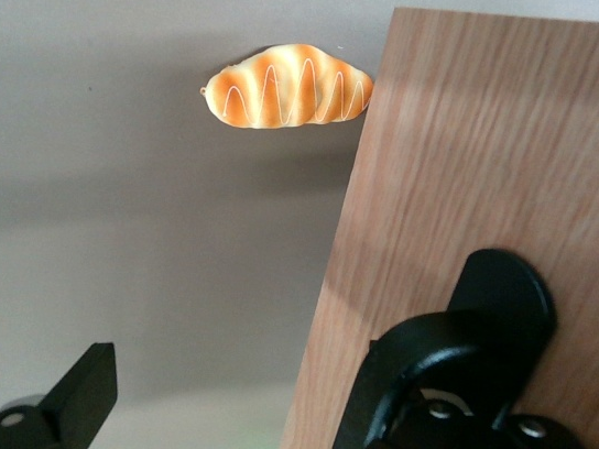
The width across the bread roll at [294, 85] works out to 5.9 cm.
